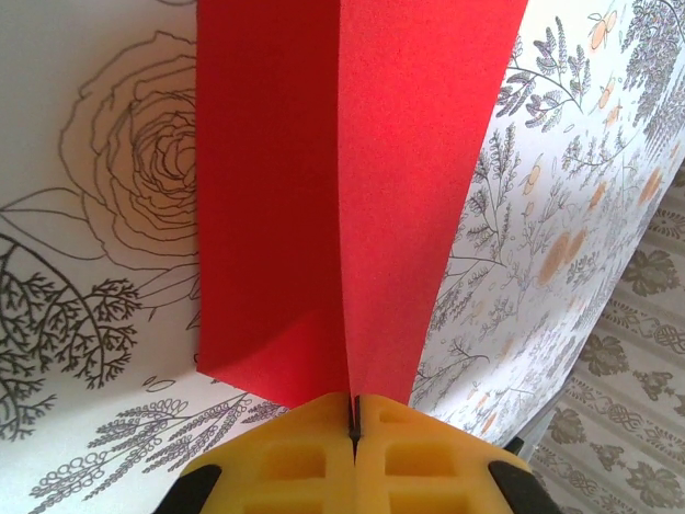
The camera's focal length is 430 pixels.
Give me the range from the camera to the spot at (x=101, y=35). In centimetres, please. 5.8 cm
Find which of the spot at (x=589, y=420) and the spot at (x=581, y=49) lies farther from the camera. the spot at (x=589, y=420)
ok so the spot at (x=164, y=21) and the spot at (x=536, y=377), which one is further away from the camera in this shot the spot at (x=536, y=377)
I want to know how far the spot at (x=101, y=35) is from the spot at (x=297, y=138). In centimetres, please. 3.5 cm
